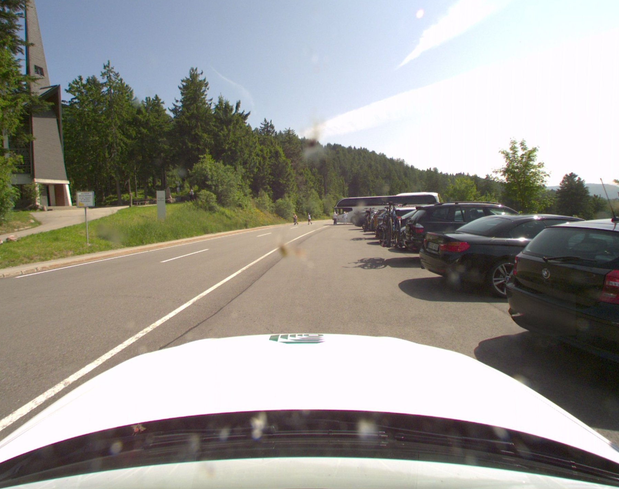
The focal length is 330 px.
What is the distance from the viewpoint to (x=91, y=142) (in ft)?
161

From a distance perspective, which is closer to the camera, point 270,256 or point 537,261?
point 537,261

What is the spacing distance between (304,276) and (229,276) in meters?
1.87

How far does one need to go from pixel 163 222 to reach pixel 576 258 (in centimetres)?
2719

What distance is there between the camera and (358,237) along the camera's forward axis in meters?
18.3

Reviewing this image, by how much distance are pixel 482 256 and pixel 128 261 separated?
11242mm

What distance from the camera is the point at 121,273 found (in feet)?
29.9

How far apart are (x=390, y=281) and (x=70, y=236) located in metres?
17.8

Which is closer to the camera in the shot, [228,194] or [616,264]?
[616,264]

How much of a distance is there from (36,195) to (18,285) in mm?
30632

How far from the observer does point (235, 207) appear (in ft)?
148

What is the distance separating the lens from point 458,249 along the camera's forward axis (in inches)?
238

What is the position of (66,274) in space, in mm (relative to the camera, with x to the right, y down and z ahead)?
(-7075, 856, 9387)

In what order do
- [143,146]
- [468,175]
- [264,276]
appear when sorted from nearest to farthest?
[264,276] → [468,175] → [143,146]

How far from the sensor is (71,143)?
1913 inches

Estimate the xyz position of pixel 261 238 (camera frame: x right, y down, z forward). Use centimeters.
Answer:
(-306, -38, 2062)

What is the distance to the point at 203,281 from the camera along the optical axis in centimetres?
759

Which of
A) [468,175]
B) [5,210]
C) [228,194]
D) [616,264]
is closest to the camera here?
[616,264]

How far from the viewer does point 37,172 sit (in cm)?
3160

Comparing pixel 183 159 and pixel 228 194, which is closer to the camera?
pixel 228 194

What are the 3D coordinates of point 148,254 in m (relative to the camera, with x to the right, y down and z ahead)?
(-7.27, 0.41, 14.60)

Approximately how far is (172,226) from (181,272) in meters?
17.4

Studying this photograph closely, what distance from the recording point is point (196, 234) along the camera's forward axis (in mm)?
27812
